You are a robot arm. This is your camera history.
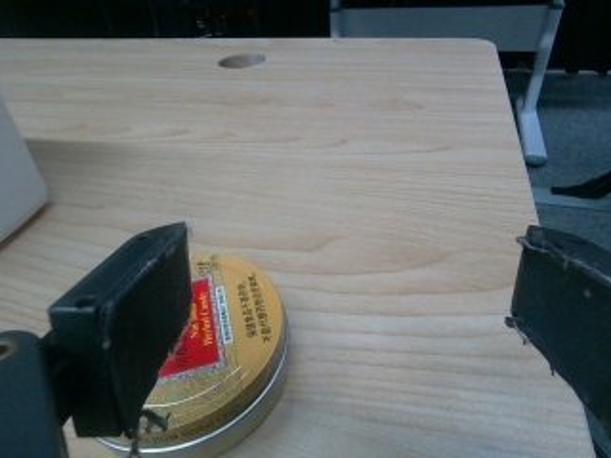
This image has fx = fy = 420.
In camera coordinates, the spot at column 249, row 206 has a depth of 0.23 m.
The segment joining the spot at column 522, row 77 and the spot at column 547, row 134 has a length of 0.48 m.
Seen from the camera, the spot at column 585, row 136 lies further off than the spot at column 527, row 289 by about 1.30 m.
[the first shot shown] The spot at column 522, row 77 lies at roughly 1.76 m from the camera.
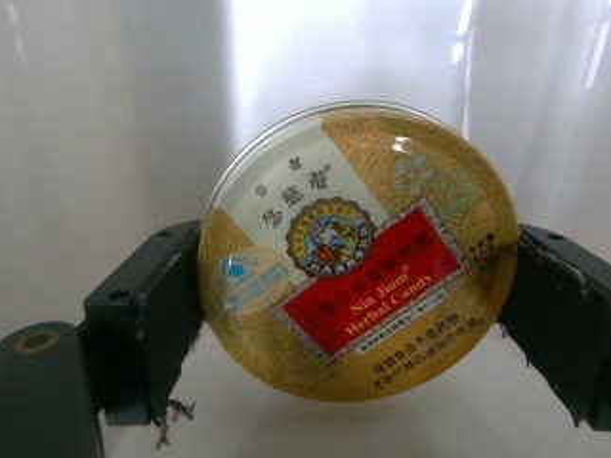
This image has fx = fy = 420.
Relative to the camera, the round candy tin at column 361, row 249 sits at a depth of 0.08 m.
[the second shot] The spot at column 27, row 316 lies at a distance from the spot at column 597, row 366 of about 0.19 m.
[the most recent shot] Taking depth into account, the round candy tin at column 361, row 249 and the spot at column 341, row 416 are 0.15 m apart.
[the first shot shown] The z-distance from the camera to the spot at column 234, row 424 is 0.12 m.
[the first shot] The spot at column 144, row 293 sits 0.07 m from the camera.
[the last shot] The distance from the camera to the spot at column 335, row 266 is 0.08 m.
